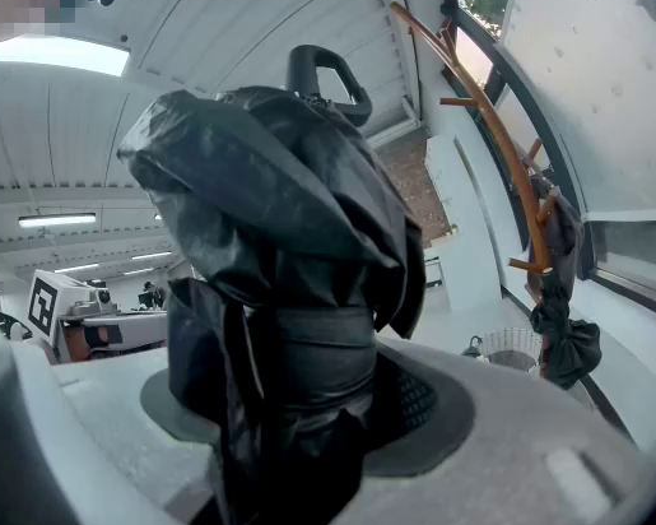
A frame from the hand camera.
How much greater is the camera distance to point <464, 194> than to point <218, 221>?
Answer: 1666 mm
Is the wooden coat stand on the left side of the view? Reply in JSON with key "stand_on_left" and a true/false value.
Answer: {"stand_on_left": false}
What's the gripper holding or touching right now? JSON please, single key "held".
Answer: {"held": "black bundle of folded fabric with a loop handle"}
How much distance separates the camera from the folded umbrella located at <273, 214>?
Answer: 67 mm
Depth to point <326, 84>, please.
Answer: 1634 mm
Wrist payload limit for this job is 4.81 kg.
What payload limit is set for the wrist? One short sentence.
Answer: The wrist payload limit is 4.81 kg.
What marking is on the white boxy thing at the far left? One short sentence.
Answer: It has a black and white square marker that looks like a fiducial tag.
